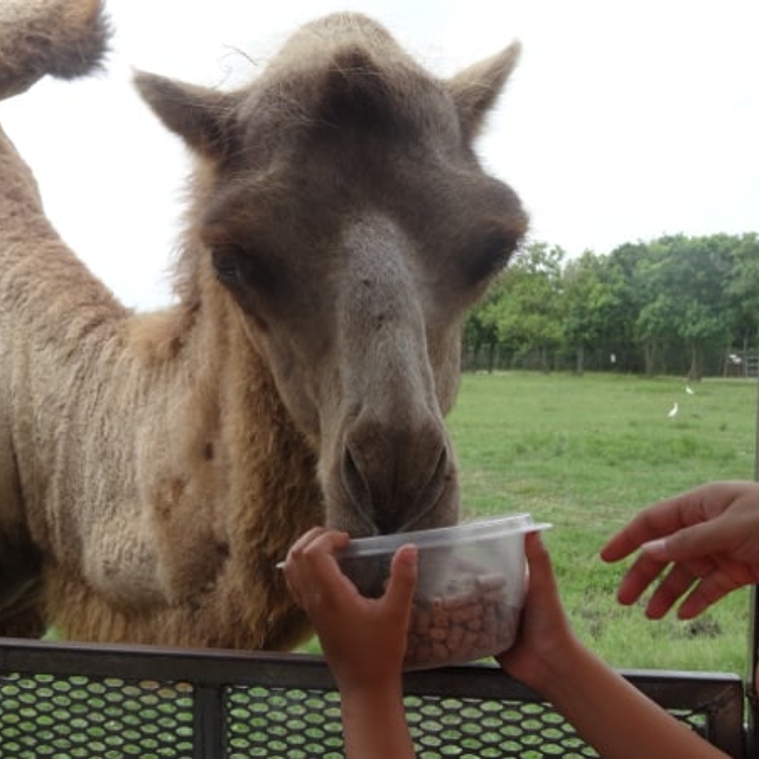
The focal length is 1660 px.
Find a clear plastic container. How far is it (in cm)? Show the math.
Pixel: (452, 586)
Edge pixels: (355, 584), (525, 586)
Size in the image = √((525 − 355)² + (586 − 584)²) = 170 px
Real size ≈ 12.0 cm
Distance = focal length × real size / size in the image = 1660 × 12.0 / 170 = 117.2 cm
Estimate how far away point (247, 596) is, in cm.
158.1
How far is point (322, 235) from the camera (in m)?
1.429
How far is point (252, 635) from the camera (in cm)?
158.1
